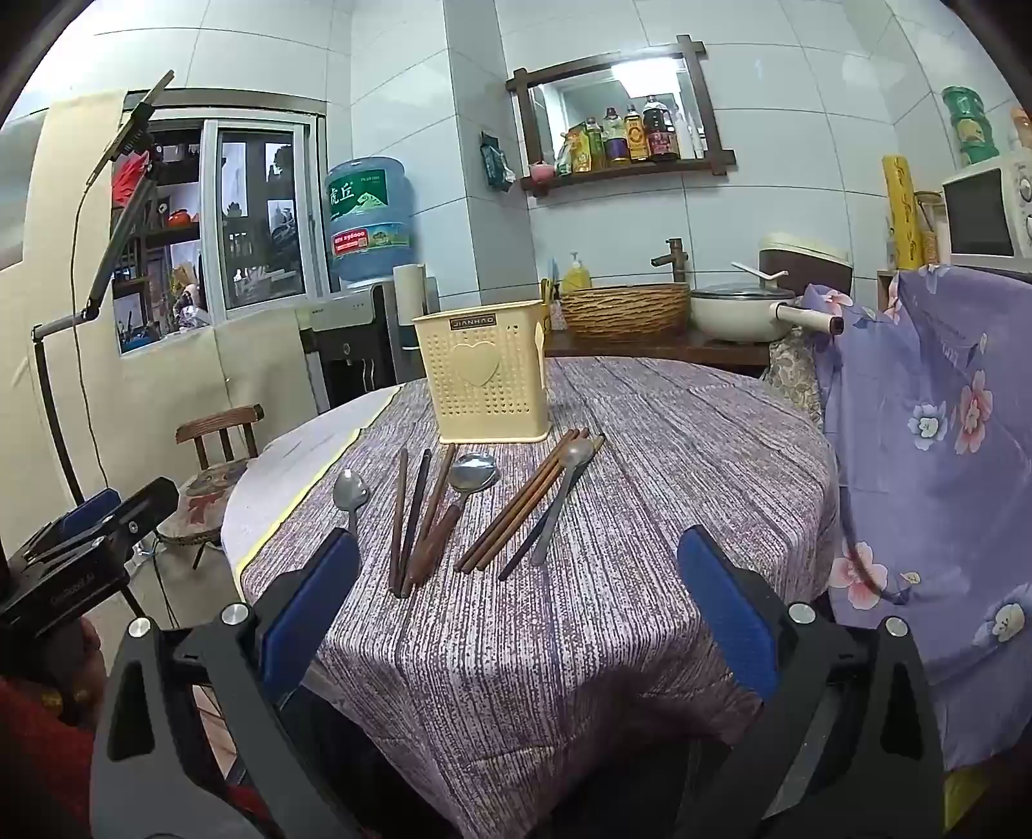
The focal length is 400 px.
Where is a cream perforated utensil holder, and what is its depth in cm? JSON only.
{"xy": [485, 353], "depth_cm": 42.4}
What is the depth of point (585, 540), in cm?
26.6
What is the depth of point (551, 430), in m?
0.472
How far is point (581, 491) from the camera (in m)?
0.331
